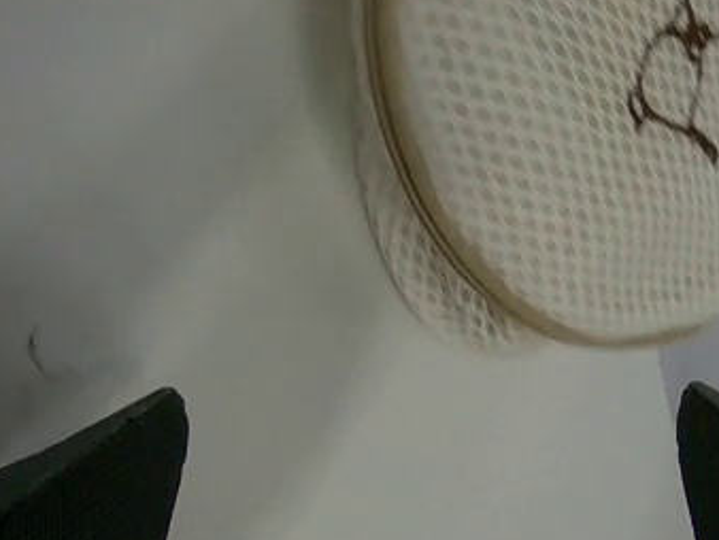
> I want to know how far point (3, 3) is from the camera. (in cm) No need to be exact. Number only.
14
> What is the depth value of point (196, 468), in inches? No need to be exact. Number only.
7
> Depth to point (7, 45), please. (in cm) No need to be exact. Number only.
14
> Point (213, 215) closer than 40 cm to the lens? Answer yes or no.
Yes
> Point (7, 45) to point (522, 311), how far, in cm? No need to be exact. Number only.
12
